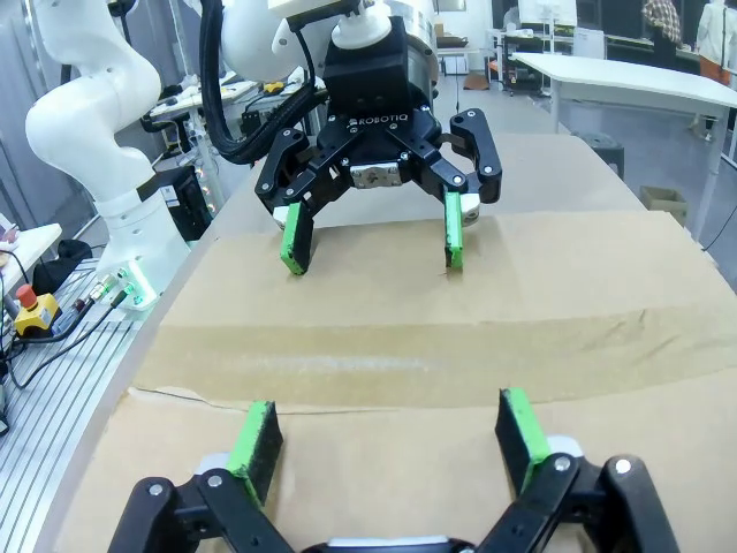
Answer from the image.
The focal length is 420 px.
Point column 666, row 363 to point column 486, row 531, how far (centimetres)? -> ~11.9 cm
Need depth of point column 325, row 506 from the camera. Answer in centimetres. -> ~12.3 cm
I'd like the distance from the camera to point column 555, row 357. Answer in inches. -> ~6.8 in
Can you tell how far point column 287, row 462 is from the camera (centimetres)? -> ~14.6 cm
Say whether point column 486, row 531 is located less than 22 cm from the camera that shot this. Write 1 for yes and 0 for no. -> 1
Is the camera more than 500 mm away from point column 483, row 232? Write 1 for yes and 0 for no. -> 0
